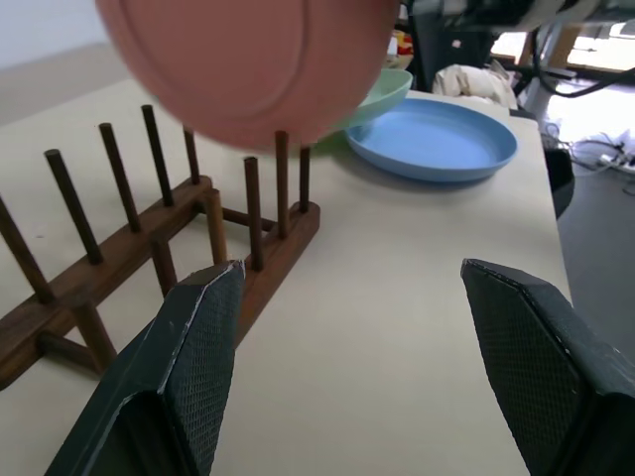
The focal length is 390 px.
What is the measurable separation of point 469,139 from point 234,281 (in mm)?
443

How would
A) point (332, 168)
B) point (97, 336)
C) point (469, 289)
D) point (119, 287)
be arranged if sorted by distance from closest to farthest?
point (469, 289) < point (97, 336) < point (119, 287) < point (332, 168)

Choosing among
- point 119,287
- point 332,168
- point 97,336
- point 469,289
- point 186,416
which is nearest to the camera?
point 186,416

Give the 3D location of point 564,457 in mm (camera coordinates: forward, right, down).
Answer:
(63, 40, 35)

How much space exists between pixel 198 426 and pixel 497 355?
0.062 metres

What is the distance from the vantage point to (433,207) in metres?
0.356

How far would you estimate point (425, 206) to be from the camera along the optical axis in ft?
1.170

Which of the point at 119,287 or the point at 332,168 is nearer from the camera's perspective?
the point at 119,287

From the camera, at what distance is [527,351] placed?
72mm

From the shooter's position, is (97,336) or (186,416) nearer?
(186,416)

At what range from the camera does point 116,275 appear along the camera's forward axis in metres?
0.259

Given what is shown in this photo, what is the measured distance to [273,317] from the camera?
9.74 inches

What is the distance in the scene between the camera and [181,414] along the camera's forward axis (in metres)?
0.061

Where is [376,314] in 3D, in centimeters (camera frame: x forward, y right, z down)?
(25.1, 3.8, 4.8)

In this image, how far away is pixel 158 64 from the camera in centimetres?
24.5

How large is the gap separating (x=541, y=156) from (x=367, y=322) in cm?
34.2

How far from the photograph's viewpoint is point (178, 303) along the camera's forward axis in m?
0.073

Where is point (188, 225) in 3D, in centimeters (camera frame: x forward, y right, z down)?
(32.3, -10.7, -1.2)

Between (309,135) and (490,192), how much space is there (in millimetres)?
214

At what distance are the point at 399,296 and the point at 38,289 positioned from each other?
0.219 meters

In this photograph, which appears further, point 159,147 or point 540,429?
point 159,147

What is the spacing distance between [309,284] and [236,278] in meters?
0.176

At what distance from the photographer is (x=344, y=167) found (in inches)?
16.16
